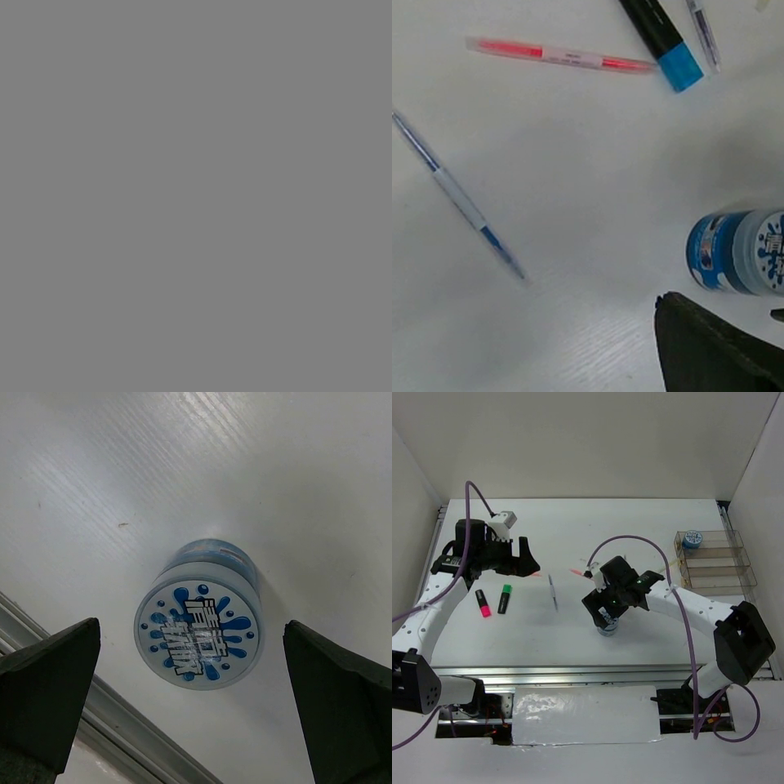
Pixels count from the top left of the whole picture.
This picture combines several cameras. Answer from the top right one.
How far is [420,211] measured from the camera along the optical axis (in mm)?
330

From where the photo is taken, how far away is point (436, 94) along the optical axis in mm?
343

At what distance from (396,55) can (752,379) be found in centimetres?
31.5

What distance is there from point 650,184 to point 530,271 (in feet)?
0.395

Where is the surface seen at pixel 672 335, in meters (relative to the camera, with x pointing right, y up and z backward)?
(0.021, -0.035, -0.130)

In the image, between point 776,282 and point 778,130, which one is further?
point 778,130

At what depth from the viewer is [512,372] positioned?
34.8 cm

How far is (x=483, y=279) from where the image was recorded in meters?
0.345

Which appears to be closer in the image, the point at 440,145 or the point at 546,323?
the point at 440,145

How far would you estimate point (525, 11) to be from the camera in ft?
1.248

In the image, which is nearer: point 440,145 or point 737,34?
point 440,145

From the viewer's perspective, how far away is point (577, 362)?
0.371 m

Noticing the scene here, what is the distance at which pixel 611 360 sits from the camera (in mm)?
385

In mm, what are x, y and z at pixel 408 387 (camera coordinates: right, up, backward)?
(-114, -122, -314)

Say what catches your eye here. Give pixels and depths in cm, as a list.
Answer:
- blue-marked pen [455, 192]: 33.9 cm

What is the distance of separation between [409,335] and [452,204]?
0.295ft

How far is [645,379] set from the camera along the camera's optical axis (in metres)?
0.397

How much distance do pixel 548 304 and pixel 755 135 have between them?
0.239 m
